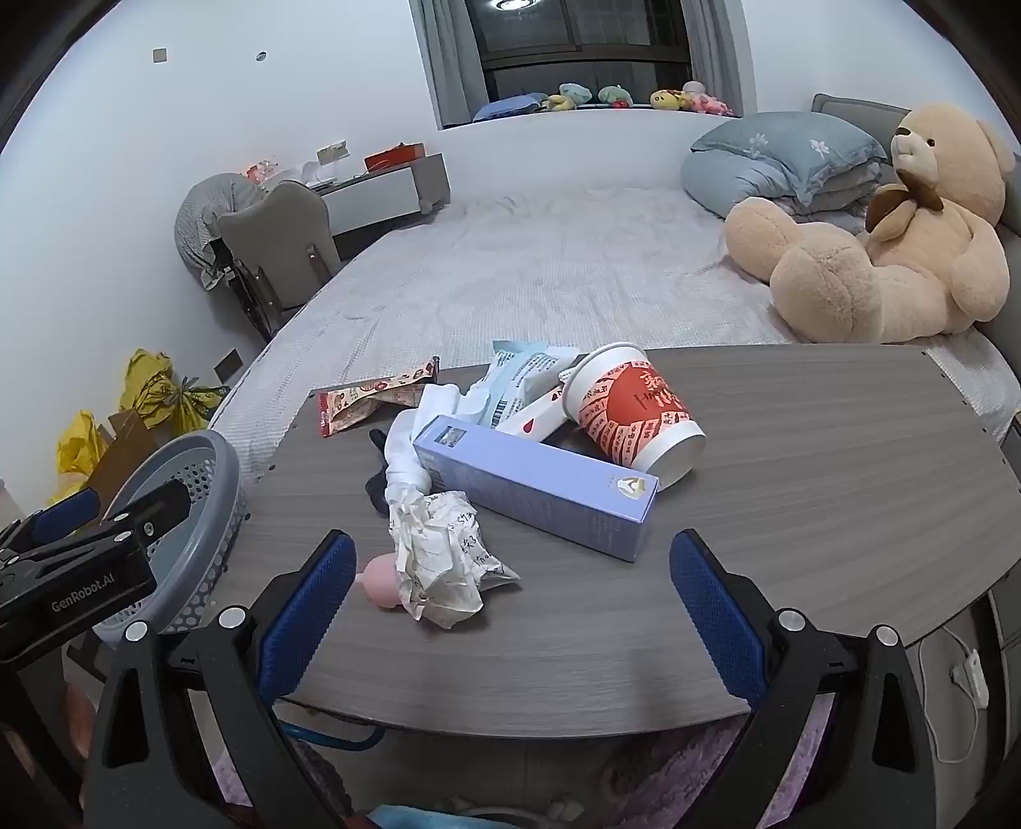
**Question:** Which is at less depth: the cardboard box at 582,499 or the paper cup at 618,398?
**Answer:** The cardboard box

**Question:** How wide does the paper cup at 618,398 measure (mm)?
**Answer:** 57 millimeters

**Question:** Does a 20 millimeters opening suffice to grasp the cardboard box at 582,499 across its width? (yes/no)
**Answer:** No

